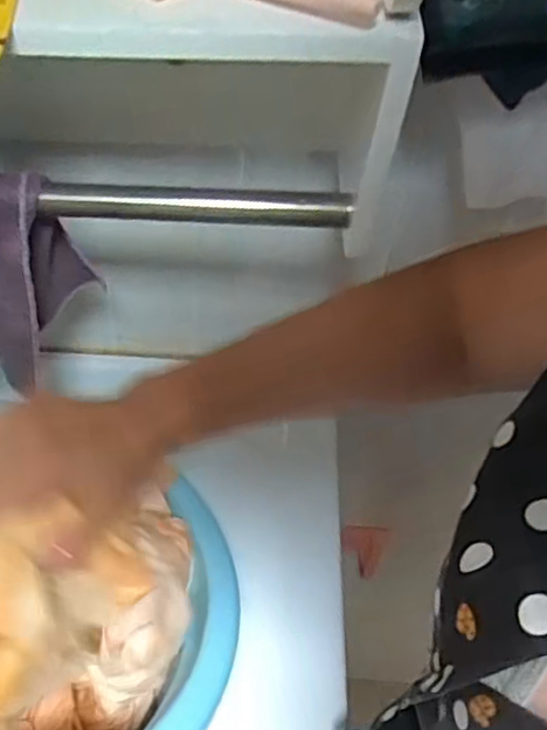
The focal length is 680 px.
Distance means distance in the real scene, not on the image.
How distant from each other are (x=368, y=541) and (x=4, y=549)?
59.8cm

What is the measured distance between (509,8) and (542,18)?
0.63 inches

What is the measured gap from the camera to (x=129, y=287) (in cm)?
58.0

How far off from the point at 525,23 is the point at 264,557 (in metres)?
0.368

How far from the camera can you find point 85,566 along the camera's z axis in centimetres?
38.8

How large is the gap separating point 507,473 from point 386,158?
0.630 feet

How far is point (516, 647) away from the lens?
0.212 meters

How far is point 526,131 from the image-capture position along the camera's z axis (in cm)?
44.6

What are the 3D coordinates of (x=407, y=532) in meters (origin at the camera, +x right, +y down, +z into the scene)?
(0.178, 0.242, 0.939)

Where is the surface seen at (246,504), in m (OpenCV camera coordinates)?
(-0.025, 0.120, 0.545)

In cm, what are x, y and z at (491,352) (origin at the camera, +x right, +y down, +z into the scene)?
(11.5, 0.0, 40.0)

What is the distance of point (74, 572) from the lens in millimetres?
383

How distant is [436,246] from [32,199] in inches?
12.17

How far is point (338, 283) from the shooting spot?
58.4 cm

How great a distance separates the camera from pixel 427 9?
0.342 metres

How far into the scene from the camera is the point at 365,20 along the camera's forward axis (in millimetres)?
336

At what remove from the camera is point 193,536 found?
19.03 inches

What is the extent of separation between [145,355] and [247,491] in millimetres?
172
